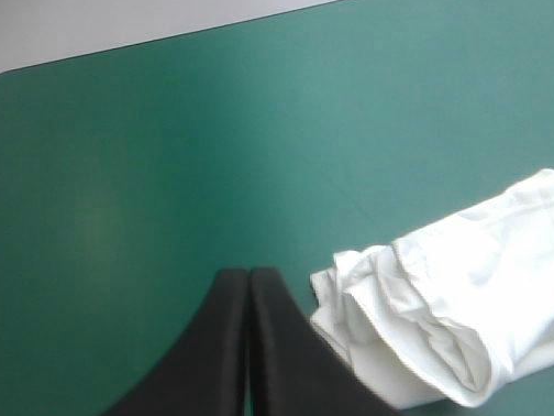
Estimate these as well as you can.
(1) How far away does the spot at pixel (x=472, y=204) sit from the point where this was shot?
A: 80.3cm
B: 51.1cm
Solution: B
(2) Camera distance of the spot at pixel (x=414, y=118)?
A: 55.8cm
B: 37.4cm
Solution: A
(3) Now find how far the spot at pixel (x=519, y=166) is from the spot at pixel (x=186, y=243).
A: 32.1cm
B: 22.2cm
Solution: A
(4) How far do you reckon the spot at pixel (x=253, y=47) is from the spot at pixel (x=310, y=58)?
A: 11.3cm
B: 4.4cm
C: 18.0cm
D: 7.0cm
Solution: D
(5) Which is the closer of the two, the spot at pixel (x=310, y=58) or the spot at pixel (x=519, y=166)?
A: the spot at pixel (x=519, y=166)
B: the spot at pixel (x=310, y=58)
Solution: A
